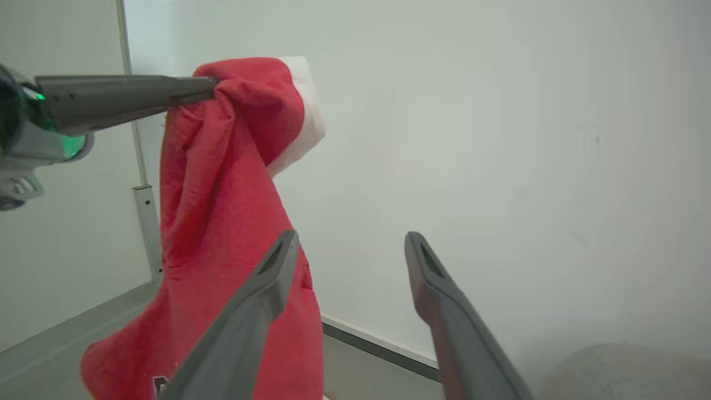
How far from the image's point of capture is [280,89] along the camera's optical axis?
15.9 centimetres

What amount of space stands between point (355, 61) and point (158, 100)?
49.3cm

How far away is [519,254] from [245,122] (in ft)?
1.73

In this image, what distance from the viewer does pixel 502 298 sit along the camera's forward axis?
543mm

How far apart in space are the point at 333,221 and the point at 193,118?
0.54m

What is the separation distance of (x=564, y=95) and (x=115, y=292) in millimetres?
1128

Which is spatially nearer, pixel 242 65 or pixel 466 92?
pixel 242 65

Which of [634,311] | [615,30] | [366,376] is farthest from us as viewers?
[366,376]

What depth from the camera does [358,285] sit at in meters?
0.71

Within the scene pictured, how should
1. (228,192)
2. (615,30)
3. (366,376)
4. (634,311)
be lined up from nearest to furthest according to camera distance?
(228,192) < (615,30) < (634,311) < (366,376)

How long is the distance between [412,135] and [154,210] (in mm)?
746

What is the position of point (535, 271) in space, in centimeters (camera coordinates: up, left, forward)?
(-9.7, -34.7, 50.1)

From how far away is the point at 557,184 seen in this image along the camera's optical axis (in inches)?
17.53

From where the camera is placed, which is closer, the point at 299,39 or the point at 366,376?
the point at 299,39

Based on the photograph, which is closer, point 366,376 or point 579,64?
point 579,64

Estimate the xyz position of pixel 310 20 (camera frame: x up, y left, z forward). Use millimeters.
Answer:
(427, 89, 561)

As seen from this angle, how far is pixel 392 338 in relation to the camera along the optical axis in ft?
2.32

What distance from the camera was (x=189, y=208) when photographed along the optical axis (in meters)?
0.15

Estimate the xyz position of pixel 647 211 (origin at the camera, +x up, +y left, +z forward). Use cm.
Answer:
(1.5, -46.7, 39.6)

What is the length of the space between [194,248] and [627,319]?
672 mm

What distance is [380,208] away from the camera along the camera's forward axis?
61.3 centimetres

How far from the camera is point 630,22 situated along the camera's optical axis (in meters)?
0.34

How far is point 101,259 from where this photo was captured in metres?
0.69
